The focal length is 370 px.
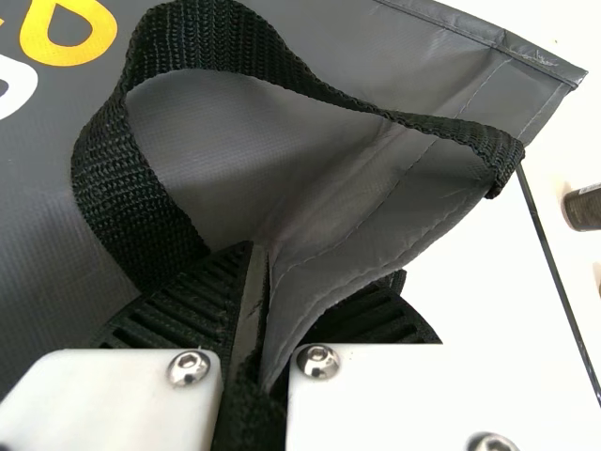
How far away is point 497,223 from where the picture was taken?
45.9 centimetres

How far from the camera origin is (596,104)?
64.3 cm

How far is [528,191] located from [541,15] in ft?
1.172

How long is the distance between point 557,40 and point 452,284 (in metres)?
0.531

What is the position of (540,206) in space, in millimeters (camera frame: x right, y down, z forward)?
(335, -19, 507)

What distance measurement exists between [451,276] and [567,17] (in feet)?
1.990

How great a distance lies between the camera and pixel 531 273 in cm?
46.8

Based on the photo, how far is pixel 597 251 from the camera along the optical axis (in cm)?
54.4

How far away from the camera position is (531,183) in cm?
51.0

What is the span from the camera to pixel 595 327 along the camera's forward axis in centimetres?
50.0

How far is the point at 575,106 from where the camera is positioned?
61.0 centimetres

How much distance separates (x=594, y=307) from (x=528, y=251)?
147 mm

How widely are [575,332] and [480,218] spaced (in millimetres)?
212

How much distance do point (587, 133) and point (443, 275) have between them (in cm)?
43.3

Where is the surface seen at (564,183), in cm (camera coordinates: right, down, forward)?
(39.8, -5.4, 54.6)

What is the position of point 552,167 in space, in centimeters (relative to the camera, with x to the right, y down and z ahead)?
(37.6, -7.7, 54.1)

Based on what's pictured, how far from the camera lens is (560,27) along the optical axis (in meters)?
0.649

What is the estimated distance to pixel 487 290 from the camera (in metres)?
0.423

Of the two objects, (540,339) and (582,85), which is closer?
(540,339)
